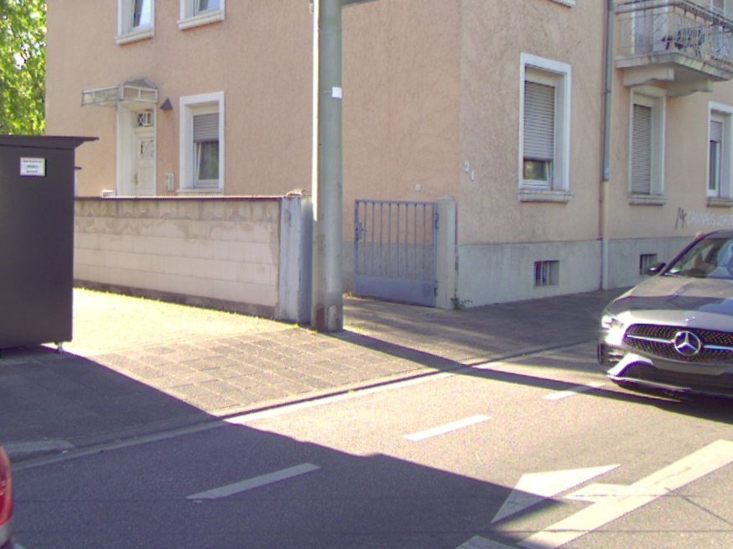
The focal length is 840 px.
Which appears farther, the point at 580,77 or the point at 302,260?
the point at 580,77

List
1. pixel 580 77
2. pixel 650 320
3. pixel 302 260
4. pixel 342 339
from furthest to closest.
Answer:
pixel 580 77, pixel 302 260, pixel 342 339, pixel 650 320

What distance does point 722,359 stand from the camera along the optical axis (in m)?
7.03

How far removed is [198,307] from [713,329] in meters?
5.87

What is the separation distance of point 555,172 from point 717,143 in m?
7.22

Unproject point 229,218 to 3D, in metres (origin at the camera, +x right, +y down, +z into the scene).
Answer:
(-1.76, -0.69, 10.67)

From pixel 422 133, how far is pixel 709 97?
32.1 feet

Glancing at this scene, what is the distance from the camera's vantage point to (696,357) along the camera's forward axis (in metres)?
7.14

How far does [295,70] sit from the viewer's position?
14.5 meters

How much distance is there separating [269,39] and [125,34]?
4362 mm

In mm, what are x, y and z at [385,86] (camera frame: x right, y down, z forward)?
(287, -2839, 13327)

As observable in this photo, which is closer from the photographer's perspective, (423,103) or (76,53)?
(423,103)

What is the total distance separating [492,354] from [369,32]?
618 cm

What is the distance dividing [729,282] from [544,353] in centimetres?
239

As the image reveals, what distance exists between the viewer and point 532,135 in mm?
14509

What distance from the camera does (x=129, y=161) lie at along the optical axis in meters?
17.8

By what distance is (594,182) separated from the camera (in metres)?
16.0

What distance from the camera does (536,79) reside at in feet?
47.9

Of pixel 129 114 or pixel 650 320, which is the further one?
pixel 129 114

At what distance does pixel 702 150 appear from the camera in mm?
20001

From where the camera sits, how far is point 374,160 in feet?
44.5

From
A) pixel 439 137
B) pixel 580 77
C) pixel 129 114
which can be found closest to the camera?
pixel 439 137

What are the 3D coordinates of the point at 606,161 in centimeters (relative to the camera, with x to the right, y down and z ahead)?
(422, -200, 1632)
